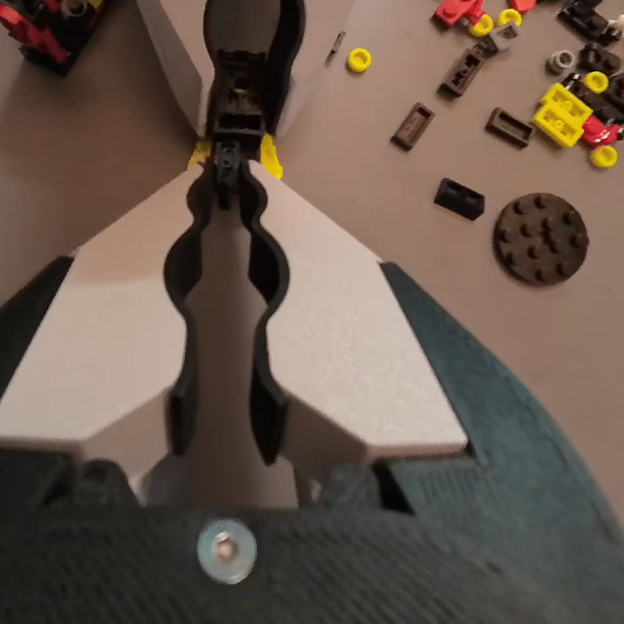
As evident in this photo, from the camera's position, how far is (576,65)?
185mm

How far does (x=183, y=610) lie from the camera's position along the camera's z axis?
5.2 cm

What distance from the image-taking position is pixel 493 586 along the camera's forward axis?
0.190ft

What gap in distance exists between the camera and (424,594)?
0.056 meters

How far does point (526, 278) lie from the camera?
0.185m

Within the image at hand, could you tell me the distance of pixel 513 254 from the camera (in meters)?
0.182

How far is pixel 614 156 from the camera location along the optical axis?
18.8cm

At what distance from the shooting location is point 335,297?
89mm

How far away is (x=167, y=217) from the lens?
0.100 meters
